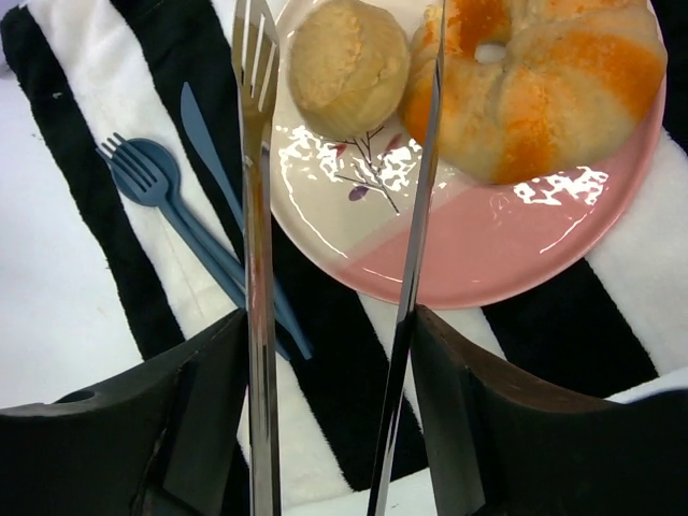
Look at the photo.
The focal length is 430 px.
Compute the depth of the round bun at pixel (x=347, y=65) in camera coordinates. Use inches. approx. 7.8 in
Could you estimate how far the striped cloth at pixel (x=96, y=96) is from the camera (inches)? approx. 11.0 in
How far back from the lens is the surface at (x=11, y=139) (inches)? approx. 12.5 in
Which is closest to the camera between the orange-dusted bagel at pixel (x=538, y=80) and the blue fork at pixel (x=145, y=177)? the orange-dusted bagel
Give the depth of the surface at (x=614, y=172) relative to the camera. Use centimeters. approx. 20.3 cm
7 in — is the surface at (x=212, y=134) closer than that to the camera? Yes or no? no
